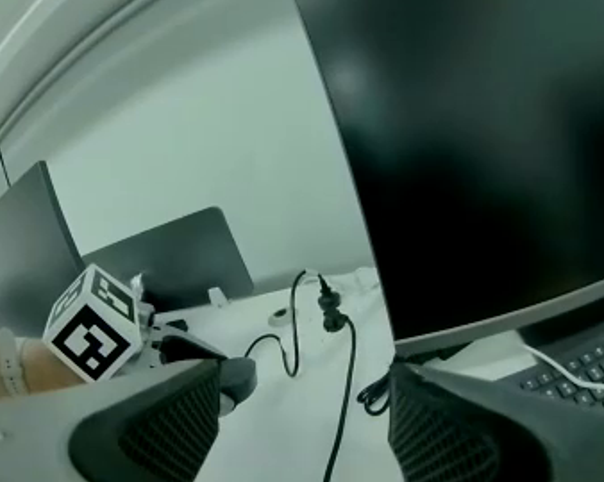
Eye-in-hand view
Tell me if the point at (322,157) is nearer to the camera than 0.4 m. No
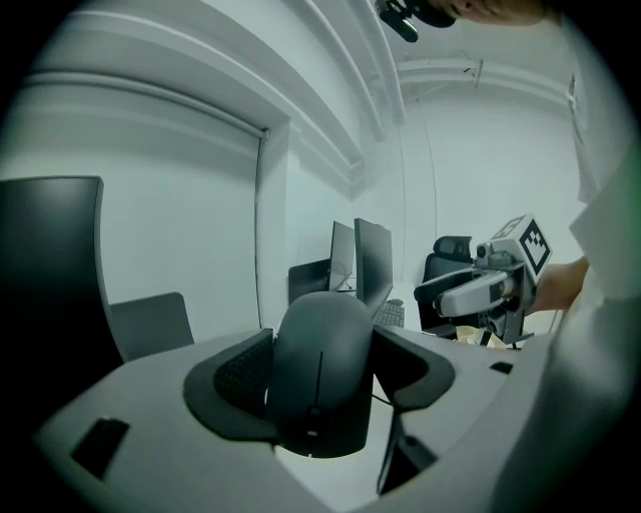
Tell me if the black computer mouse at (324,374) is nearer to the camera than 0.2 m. Yes
